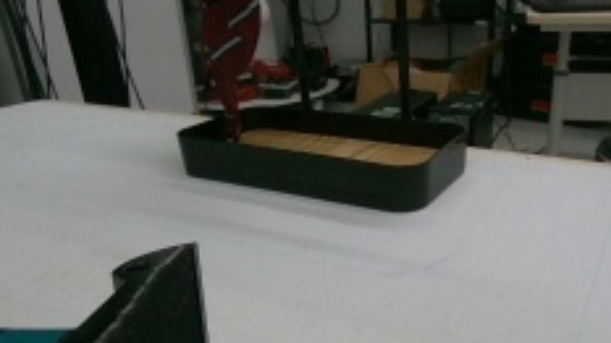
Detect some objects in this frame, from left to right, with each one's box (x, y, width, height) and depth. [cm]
black tray: [178, 107, 286, 105]; 40.2 cm
cardboard box: [357, 39, 146, 68]; 267.7 cm

